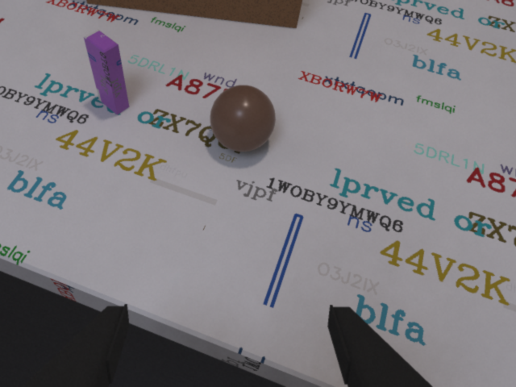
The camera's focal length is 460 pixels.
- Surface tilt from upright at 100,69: 0 degrees
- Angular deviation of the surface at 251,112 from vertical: 56 degrees
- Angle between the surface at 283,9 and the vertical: 0 degrees
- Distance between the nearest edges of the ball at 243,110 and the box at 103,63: 5.7 centimeters
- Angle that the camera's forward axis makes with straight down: 34 degrees
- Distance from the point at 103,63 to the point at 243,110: 8.6 centimeters
